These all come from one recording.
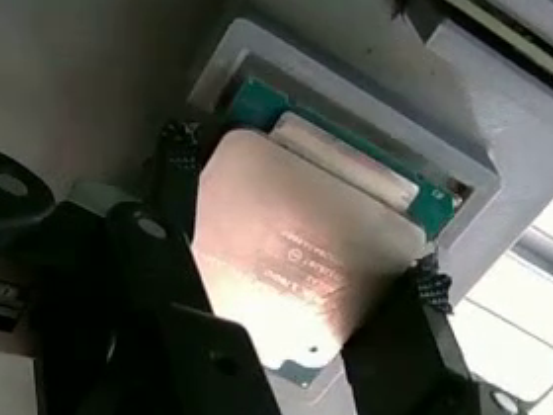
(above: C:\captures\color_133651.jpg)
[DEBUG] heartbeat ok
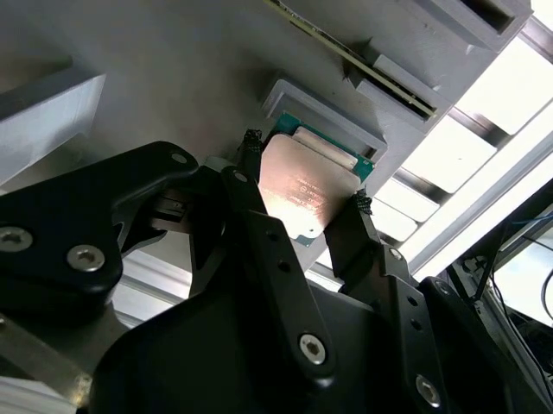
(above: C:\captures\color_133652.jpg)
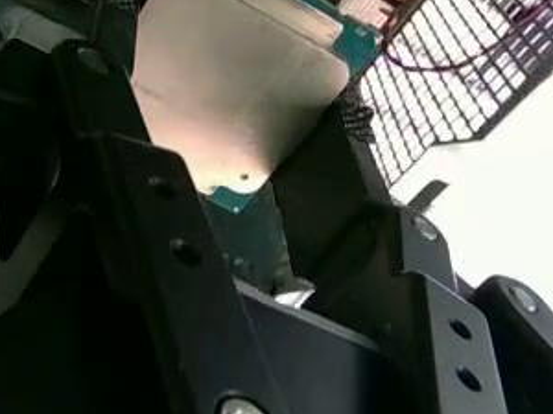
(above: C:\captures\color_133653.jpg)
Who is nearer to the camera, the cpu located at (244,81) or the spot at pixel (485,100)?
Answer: cpu located at (244,81)
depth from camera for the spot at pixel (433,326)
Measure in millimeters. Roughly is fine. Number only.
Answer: 95
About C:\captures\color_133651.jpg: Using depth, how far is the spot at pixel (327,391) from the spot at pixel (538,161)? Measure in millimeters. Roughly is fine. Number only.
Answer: 71
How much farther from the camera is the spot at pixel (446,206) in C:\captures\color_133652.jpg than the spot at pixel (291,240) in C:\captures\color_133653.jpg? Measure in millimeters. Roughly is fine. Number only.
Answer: 45
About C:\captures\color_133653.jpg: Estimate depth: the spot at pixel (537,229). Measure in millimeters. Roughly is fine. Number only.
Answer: 477
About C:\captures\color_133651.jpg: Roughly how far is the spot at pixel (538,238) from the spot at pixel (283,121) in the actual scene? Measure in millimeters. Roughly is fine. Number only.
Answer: 71
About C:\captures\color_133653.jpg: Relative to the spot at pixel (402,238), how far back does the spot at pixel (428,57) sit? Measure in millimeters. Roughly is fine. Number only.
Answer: 172
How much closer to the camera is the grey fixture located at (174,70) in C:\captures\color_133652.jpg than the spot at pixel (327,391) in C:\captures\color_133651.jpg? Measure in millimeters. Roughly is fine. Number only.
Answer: 35
